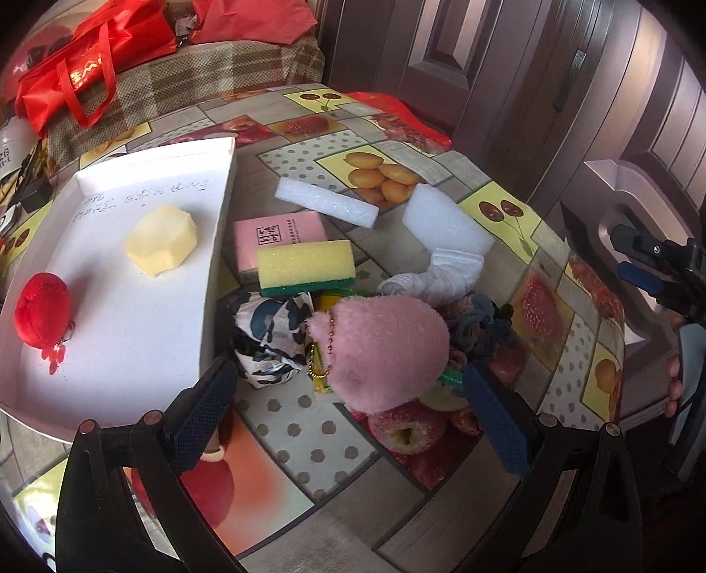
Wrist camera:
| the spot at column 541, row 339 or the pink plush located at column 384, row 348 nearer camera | The pink plush located at column 384, row 348. |
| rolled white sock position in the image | column 437, row 276 |
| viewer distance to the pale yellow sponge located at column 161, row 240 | 7.0in. |
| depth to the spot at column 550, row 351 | 8.4in. |
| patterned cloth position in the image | column 265, row 335 |
